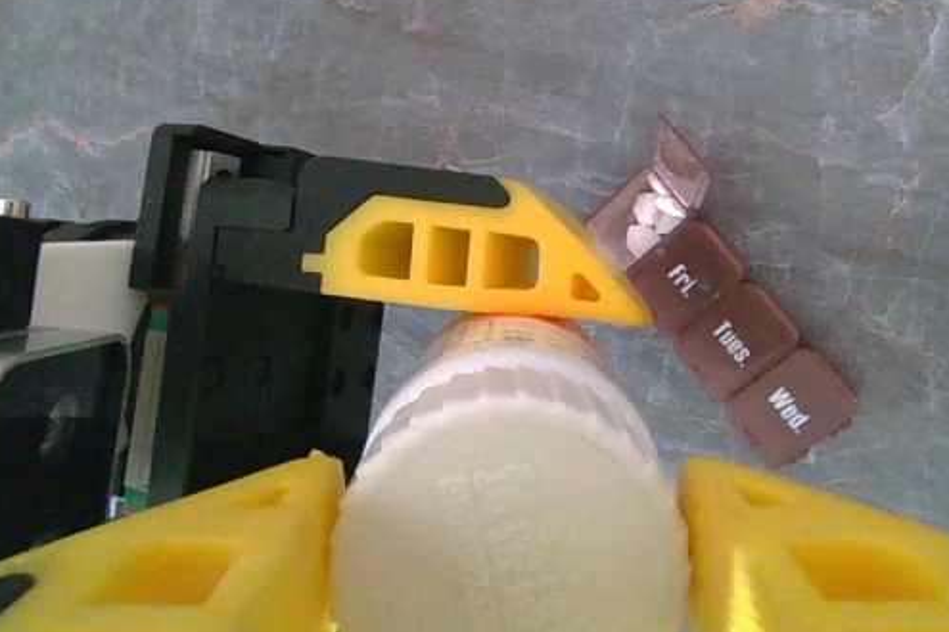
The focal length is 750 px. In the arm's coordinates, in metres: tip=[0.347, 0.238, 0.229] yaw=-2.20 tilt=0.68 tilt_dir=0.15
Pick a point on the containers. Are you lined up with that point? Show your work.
Containers: pixel (739, 336)
Where the gripper would land, going straight down: (515, 493)
Offset right in the picture ~ -0.015 m (as if seen from straight overhead; perspective puts the point's pixel right of the landing spot)
Offset up in the picture ~ -0.006 m (as if seen from straight overhead; perspective puts the point's pixel above the landing spot)
Picture right, in the arm's axes = (cos(yaw), sin(yaw)) = (cos(-2.20), sin(-2.20)) = (-0.589, -0.808)
Picture up, in the arm's axes = (-sin(yaw), cos(yaw)) = (0.808, -0.589)
Move = offset right * picture right + offset up * picture up = -0.015 * (-0.589, -0.808) + (-0.006) * (0.808, -0.589) = (0.004, 0.016) m
Goal = tip + move = (0.347, 0.238) + (0.004, 0.016) = (0.351, 0.254) m
Distance to move = sqrt(0.004**2 + 0.016**2) = 0.016 m
Lined up (within 0.02 m)? 0.016 < 0.02, so yes
